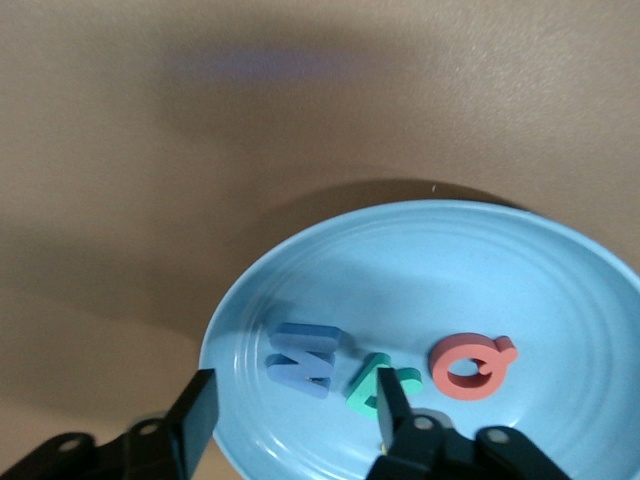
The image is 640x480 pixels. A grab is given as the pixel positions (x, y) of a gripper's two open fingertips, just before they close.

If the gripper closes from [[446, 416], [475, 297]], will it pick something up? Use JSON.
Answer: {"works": true}

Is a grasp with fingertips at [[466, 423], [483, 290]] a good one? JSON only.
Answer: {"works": true}

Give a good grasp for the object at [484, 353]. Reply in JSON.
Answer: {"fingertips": [[439, 412], [504, 299]]}

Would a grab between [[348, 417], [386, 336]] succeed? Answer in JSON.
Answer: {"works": true}

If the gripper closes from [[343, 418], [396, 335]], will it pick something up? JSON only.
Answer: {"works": true}

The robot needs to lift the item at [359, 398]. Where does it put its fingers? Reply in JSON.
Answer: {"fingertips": [[361, 422], [375, 334]]}

